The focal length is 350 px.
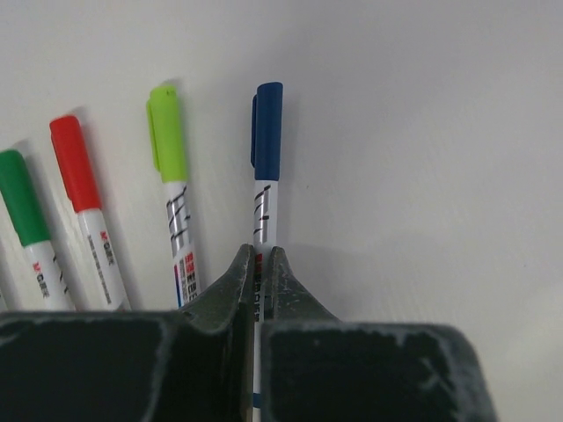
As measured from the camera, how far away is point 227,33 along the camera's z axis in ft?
0.518

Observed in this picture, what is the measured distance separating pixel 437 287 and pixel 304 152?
8.8 cm

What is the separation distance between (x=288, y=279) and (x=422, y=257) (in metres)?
0.084

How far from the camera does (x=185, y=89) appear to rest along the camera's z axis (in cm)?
15.7

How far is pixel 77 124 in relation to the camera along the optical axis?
15.0 centimetres

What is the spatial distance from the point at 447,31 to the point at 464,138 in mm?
52

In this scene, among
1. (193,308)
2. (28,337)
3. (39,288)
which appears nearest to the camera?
(28,337)

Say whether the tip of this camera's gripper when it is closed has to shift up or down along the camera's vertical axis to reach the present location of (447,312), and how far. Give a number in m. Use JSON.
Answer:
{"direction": "down", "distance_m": 0.027}

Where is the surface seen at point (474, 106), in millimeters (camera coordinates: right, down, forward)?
(92, -50, 161)

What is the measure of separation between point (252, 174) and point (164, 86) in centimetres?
5.4

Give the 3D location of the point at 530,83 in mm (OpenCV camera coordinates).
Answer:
(119, -62, 162)

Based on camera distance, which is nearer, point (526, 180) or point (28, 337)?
point (28, 337)

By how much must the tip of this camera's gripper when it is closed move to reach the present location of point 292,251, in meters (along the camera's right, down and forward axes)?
(0.004, -0.001, 0.008)

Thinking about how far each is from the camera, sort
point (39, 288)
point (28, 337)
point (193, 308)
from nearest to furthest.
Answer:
point (28, 337) → point (193, 308) → point (39, 288)

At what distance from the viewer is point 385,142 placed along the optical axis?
15.9cm

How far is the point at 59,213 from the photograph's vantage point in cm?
15.4

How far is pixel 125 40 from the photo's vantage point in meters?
0.156

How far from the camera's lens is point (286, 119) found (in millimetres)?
158

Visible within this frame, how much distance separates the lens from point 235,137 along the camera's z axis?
0.157 meters

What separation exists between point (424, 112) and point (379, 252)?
69 mm

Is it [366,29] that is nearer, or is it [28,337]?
[28,337]

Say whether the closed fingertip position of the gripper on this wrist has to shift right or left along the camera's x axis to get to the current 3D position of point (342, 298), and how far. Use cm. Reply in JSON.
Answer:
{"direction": "right", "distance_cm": 2.7}

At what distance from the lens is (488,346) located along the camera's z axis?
0.524 ft

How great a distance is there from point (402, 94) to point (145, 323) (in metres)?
0.159

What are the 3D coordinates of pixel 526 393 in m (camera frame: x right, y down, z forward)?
(0.115, 0.084, 0.160)

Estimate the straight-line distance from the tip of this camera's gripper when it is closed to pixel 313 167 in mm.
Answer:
43
